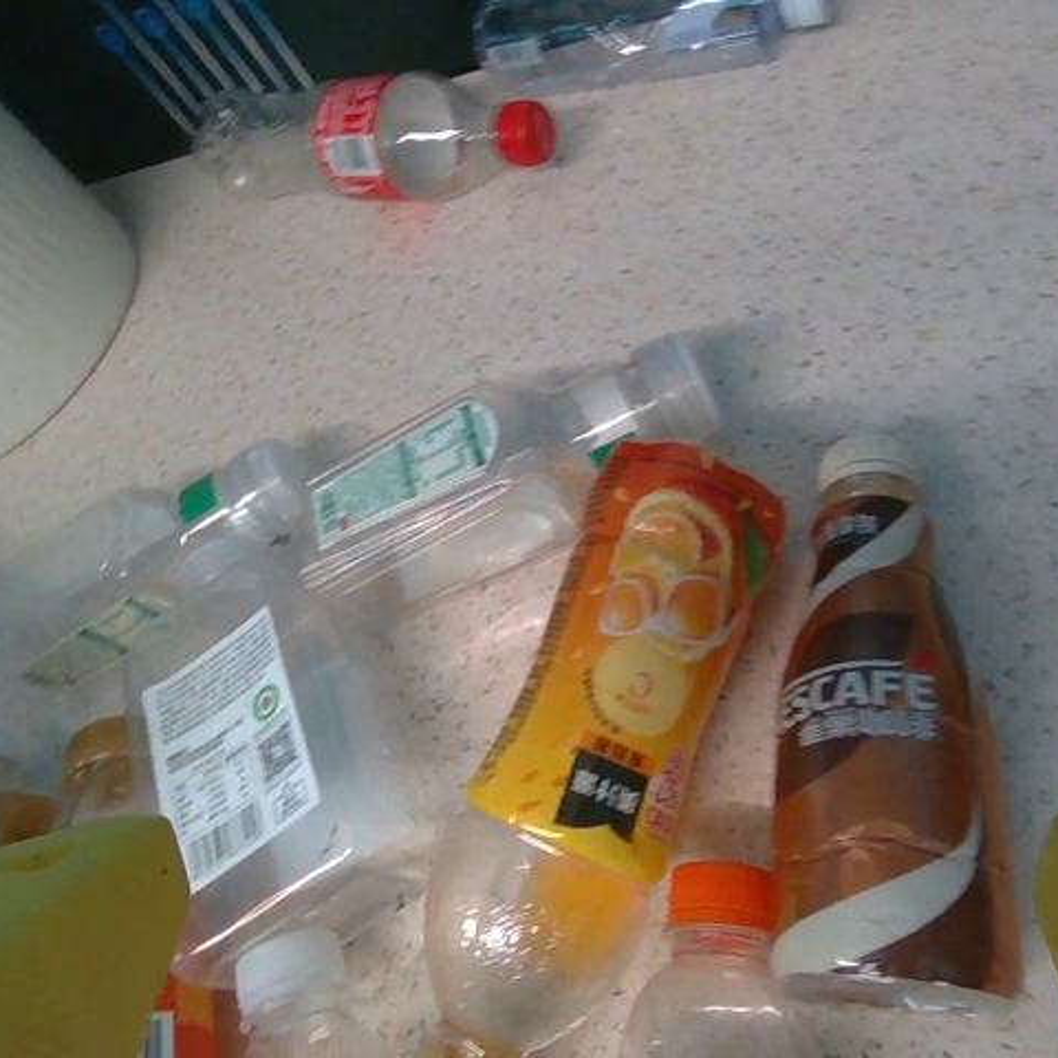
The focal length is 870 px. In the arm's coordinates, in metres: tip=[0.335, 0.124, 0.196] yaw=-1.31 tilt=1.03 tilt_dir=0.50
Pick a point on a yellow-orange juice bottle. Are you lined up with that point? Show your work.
Yellow-orange juice bottle: pixel (646, 664)
Spot straight below the gripper: (810, 949)
Offset right in the picture ≈ -0.037 m
Offset up in the picture ≈ 0.074 m
Picture right, in the arm's axes = (cos(yaw), sin(yaw)) = (cos(-1.31), sin(-1.31)) = (0.258, -0.966)
Picture up, in the arm's axes = (-sin(yaw), cos(yaw)) = (0.966, 0.258)
Move = offset right × picture right + offset up × picture up = -0.037 × (0.258, -0.966) + 0.074 × (0.966, 0.258) = (0.062, 0.055) m
Target = tip + move = (0.335, 0.124) + (0.062, 0.055) = (0.397, 0.179) m
Length of the move = √(0.062² + 0.055²) = 0.083 m
Lined up (within 0.02 m)? 0.083 ≥ 0.02, so no
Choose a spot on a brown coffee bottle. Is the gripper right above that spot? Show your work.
Brown coffee bottle: pixel (878, 752)
Spot straight below the gripper: (810, 949)
Offset right in the picture ≈ 0.022 m
Offset up in the picture ≈ 0.042 m
Picture right, in the arm's axes = (cos(yaw), sin(yaw)) = (cos(-1.31), sin(-1.31)) = (0.258, -0.966)
Picture up, in the arm's axes = (-sin(yaw), cos(yaw)) = (0.966, 0.258)
Move = offset right × picture right + offset up × picture up = 0.022 × (0.258, -0.966) + 0.042 × (0.966, 0.258) = (0.046, -0.010) m
Target = tip + move = (0.335, 0.124) + (0.046, -0.010) = (0.381, 0.114) m
Length of the move = √(0.046² + (-0.010)²) = 0.047 m
Lined up (within 0.02 m)? 0.047 ≥ 0.02, so no
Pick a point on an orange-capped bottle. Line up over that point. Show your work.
Orange-capped bottle: pixel (721, 970)
Spot straight below the gripper: (810, 949)
Offset right in the picture ≈ -0.030 m
Offset up in the picture ≈ -0.002 m
Picture right, in the arm's axes = (cos(yaw), sin(yaw)) = (cos(-1.31), sin(-1.31)) = (0.258, -0.966)
Picture up, in the arm's axes = (-sin(yaw), cos(yaw)) = (0.966, 0.258)
Move = offset right × picture right + offset up × picture up = -0.030 × (0.258, -0.966) + (-0.002) × (0.966, 0.258) = (-0.010, 0.028) m
Target = tip + move = (0.335, 0.124) + (-0.010, 0.028) = (0.325, 0.152) m
Length of the move = √((-0.010)² + 0.028²) = 0.030 m
Lined up before the move (within 0.02 m)? 0.030 ≥ 0.02, so no
